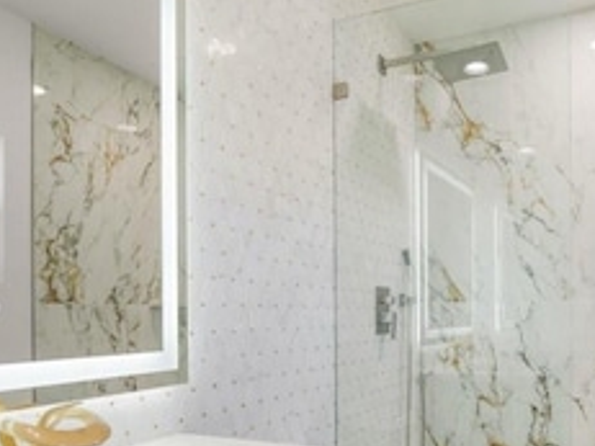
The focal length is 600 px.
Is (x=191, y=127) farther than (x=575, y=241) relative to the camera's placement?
No

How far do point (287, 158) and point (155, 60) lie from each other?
1.84 feet

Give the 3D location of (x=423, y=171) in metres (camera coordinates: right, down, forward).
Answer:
(0.53, -0.19, 2.43)

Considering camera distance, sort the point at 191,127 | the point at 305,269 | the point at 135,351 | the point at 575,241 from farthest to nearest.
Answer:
the point at 575,241
the point at 305,269
the point at 191,127
the point at 135,351

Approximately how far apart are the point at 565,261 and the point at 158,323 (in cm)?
167

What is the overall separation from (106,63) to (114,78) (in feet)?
0.10

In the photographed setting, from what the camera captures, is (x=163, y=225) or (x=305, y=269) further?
(x=305, y=269)

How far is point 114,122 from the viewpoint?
1.40 meters

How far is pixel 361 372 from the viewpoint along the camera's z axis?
2.20m

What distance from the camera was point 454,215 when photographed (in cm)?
234

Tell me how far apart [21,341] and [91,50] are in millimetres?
613

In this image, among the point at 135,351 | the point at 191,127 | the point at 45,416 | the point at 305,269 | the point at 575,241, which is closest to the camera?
the point at 45,416

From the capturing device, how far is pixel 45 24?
1.30 meters

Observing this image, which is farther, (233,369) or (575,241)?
(575,241)

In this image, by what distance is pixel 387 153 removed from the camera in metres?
2.42

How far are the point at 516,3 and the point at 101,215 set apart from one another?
1741 mm

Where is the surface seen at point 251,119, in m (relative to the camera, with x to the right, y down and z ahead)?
(-0.11, -0.27, 1.83)

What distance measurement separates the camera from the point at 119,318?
134 centimetres

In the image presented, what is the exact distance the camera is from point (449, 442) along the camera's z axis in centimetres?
228

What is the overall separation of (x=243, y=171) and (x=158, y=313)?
0.52 m

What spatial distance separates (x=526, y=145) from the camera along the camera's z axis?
2.33m

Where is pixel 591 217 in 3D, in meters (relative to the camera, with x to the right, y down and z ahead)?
(1.28, -0.01, 2.47)

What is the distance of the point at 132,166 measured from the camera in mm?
1418
